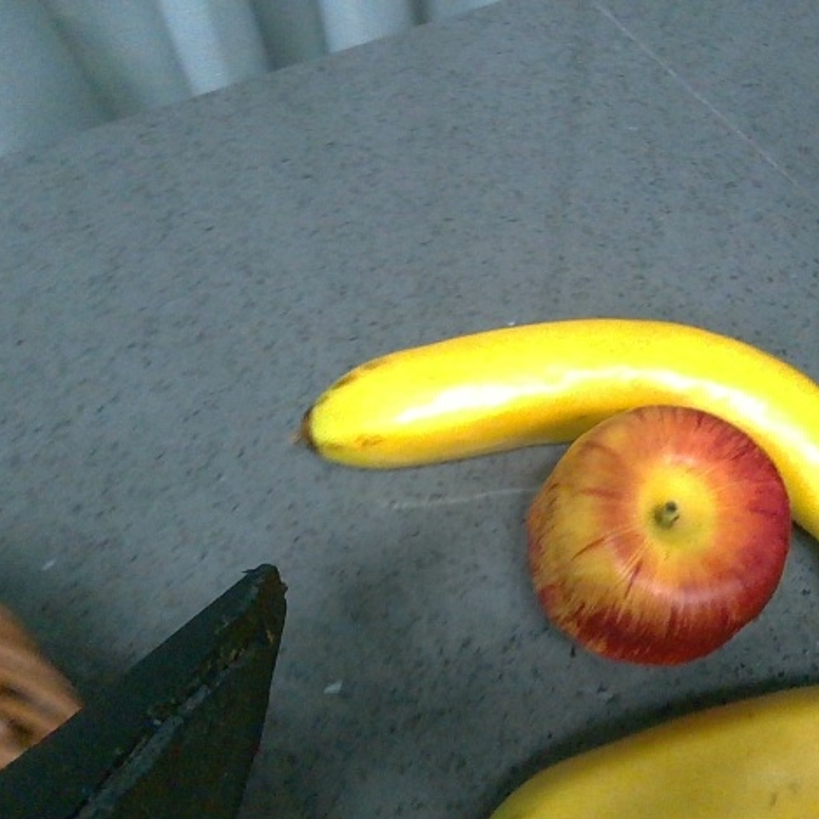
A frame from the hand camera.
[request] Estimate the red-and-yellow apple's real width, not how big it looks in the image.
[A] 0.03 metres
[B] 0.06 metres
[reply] [B]
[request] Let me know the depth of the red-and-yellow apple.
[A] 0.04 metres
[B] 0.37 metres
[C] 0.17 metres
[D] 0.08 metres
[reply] [C]
